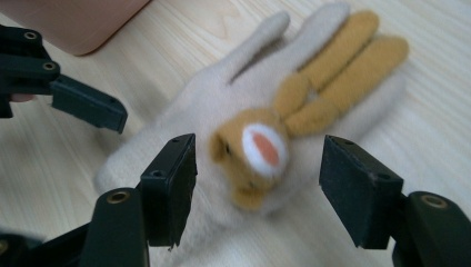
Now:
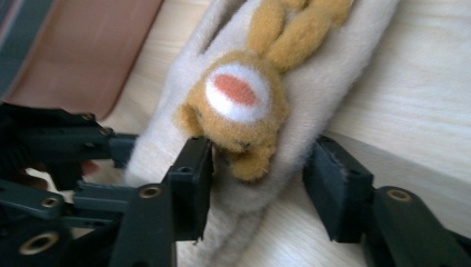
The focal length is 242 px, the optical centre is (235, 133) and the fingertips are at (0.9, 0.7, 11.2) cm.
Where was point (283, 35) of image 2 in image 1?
[302, 111]
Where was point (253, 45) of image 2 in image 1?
[279, 109]
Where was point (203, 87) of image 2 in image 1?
[241, 134]
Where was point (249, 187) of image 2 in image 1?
[241, 212]
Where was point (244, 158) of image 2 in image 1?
[247, 193]
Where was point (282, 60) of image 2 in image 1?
[295, 130]
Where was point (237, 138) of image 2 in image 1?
[253, 182]
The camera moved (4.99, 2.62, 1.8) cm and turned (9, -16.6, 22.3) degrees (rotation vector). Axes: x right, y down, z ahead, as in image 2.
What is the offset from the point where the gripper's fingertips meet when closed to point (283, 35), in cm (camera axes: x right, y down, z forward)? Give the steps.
In image 1: (302, 111)
Lens distortion: small
Without the rotation = (302, 111) rotated by (-9, 16.6, -22.3) degrees = (375, 107)
Disparity in x = 375 - 283 = 92 px
Pixels from centre = 375 - 235 = 140 px
Depth = (focal length * move right - pixels from centre * move ahead) / disparity = (242 * 4.99 - 140 * 1.8) / 92 = (1207.58 - 252) / 92 = 955.58 / 92 = 10.4 cm
Right of the camera = (x - centre x) * depth / focal length = (283 - 235) * 10.4 / 242 = 2.1 cm
Down from the camera = (y - centre y) * depth / focal length = (35 - 133) * 10.4 / 242 = -4.2 cm
Offset = (right, down, depth) - fingertips = (2.1, -4.2, 10.4) - (0.9, 0.7, 11.2) = (1.2, -4.9, -0.8) cm
Would the fingertips close on that exact spot? no
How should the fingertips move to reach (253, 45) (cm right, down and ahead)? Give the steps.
In image 1: (279, 109)
Lens distortion: small
Without the rotation = (279, 109) rotated by (-9, 16.6, -22.3) degrees = (349, 115)
Disparity in x = 349 - 253 = 96 px
Pixels from centre = 349 - 235 = 114 px
Depth = (focal length * move right - pixels from centre * move ahead) / disparity = (242 * 4.99 - 114 * 1.8) / 96 = (1207.58 - 205.2) / 96 = 1002.38 / 96 = 10.4 cm
Right of the camera = (x - centre x) * depth / focal length = (253 - 235) * 10.4 / 242 = 0.8 cm
Down from the camera = (y - centre y) * depth / focal length = (45 - 133) * 10.4 / 242 = -3.8 cm
Offset = (right, down, depth) - fingertips = (0.8, -3.8, 10.4) - (0.9, 0.7, 11.2) = (-0.1, -4.5, -0.8) cm
Would the fingertips close on that exact spot? no
